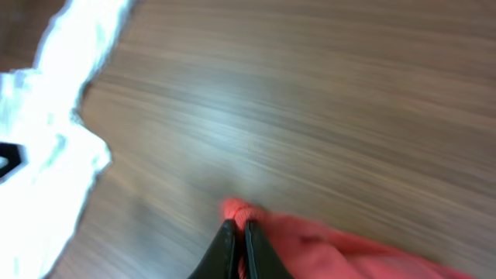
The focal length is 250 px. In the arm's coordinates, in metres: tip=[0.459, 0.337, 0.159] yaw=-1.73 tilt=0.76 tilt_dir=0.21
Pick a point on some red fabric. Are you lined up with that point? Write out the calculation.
Red fabric: at (322, 253)
Spot straight below the gripper: (301, 217)
Offset right in the picture ≈ 0.018 m
Offset up in the picture ≈ -0.031 m
Picture right, in the arm's axes = (cos(yaw), sin(yaw)) = (cos(-1.73), sin(-1.73)) = (-0.159, -0.987)
Picture up, in the arm's axes = (-sin(yaw), cos(yaw)) = (0.987, -0.159)
Move = offset right × picture right + offset up × picture up = 0.018 × (-0.159, -0.987) + (-0.031) × (0.987, -0.159) = (-0.033, -0.013) m
Goal = tip + move = (0.459, 0.337) + (-0.033, -0.013) = (0.426, 0.324) m
Length of the move = √((-0.033)² + (-0.013)²) = 0.035 m
Lined up (within 0.02 m)? 0.035 ≥ 0.02, so no
